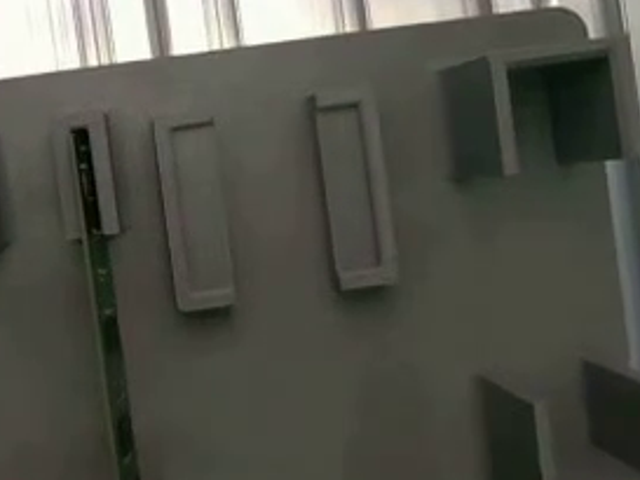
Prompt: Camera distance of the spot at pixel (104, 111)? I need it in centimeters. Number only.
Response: 27

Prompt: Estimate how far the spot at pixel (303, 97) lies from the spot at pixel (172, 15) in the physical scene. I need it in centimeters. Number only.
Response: 5

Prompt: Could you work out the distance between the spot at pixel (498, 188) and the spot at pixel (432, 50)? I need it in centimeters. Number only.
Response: 5

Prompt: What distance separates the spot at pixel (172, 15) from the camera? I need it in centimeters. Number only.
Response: 28

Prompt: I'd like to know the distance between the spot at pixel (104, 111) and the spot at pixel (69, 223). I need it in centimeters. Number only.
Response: 4

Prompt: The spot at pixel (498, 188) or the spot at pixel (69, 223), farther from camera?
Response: spot at pixel (498, 188)

